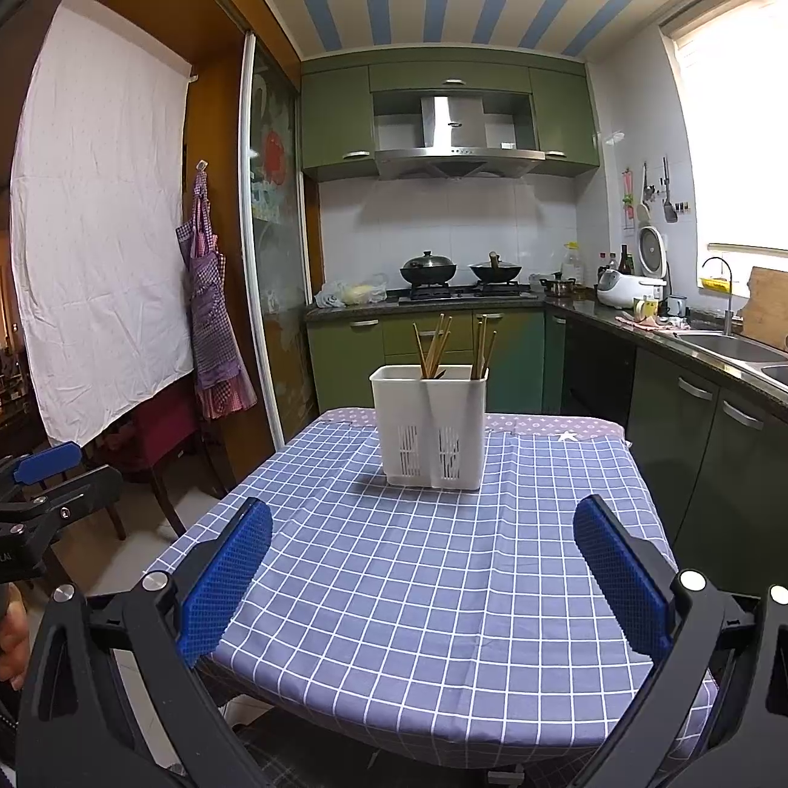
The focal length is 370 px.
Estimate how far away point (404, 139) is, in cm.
197.6
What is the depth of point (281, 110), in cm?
139.6
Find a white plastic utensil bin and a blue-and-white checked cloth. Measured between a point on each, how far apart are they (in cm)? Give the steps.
White plastic utensil bin: at (429, 422), depth ~ 46.1 cm
Blue-and-white checked cloth: at (429, 625), depth ~ 29.1 cm
Difference across the image ~ 17.3 cm
Depth difference = 46.1 - 29.1 = 17.0 cm
Total distance = sqrt(difference across the image**2 + depth difference**2) = sqrt(17.3**2 + 17.0**2) = 24.3 cm
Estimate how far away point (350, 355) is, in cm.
194.6
